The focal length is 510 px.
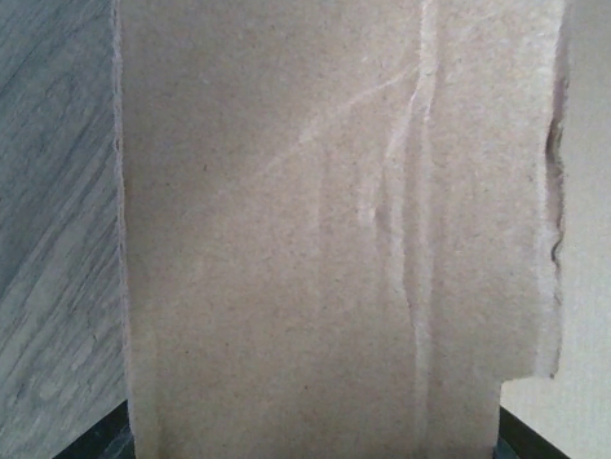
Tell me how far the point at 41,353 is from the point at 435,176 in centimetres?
26.7

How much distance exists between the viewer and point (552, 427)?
0.24 m

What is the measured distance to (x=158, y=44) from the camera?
0.221 feet

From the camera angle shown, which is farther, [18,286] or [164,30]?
[18,286]

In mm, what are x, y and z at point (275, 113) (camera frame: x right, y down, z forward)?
(-4, -16, 68)

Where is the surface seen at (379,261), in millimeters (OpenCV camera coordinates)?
(10, 4, 68)

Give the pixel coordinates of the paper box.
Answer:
[337, 211]

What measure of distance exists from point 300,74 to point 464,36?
22 millimetres

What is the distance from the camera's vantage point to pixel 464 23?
0.07 m

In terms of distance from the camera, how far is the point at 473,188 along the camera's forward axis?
0.07 meters

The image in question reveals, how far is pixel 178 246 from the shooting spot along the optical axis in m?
0.07

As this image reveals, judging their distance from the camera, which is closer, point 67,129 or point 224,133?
point 224,133

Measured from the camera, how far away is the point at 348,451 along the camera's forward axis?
0.07 meters

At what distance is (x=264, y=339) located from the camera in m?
0.07

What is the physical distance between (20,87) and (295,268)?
254 millimetres

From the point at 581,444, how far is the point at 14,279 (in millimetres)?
299

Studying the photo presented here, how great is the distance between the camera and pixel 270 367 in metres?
0.07
